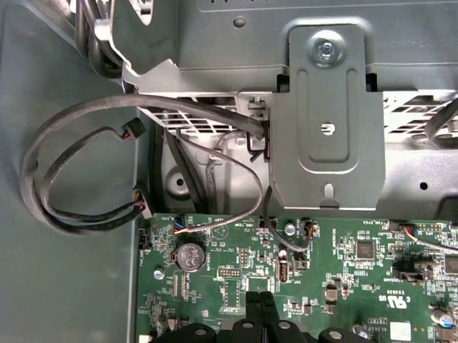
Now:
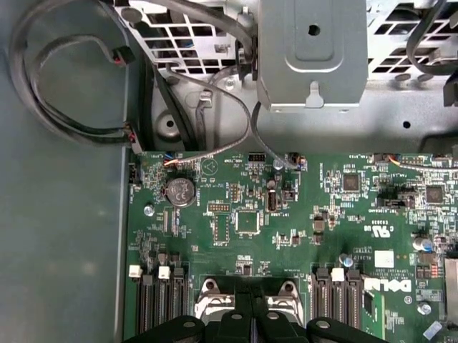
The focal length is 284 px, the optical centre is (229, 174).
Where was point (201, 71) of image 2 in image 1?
[211, 131]
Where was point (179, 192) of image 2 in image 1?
[189, 258]
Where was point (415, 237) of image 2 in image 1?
[433, 309]
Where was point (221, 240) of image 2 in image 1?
[231, 306]
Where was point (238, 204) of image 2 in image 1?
[249, 270]
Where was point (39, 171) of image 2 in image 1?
[49, 276]
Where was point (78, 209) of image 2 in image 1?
[88, 294]
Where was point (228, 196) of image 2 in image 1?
[239, 262]
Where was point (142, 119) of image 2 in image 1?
[152, 178]
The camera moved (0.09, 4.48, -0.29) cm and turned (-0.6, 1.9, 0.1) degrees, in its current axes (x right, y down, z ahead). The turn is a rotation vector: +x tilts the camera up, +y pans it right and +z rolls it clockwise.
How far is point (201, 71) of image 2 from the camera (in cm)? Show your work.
Same point in image 1: (211, 131)
Lens distortion: small
Without the rotation = (211, 131) rotated by (0.6, -1.9, -0.1) degrees = (201, 128)
Disparity in y = 128 - 71 = 57 px
Pixels from centre = 128 - 174 = -46 px
Depth = (focal length · move down - pixels from centre · move ahead) / disparity = (284 · 4.48 - (-46) · (-0.29)) / 57 = (1272.32 - 13.34) / 57 = 1258.98 / 57 = 22.1 cm
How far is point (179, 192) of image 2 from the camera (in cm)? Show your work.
Same point in image 1: (189, 258)
Lens distortion: small
Without the rotation = (189, 258) rotated by (0.6, -1.9, -0.1) degrees = (180, 255)
Disparity in y = 255 - 192 = 63 px
Pixels from centre = 255 - 174 = 81 px
Depth = (focal length · move down - pixels from centre · move ahead) / disparity = (284 · 4.48 - 81 · (-0.29)) / 63 = (1272.32 - (-23.49)) / 63 = 1295.81 / 63 = 20.6 cm
